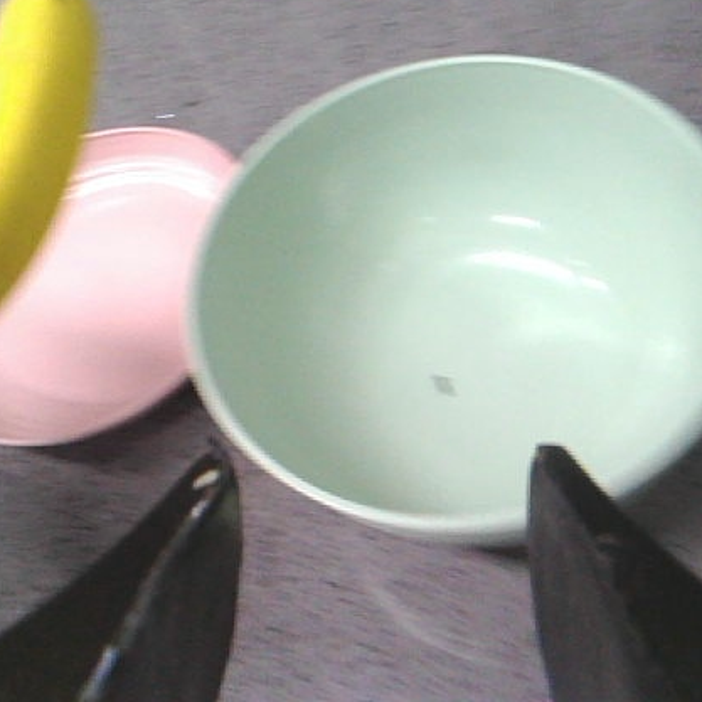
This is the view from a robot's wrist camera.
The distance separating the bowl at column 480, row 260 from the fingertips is 10.5 inches.
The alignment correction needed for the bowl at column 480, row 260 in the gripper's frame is 2.1 inches right and 2.1 inches down.
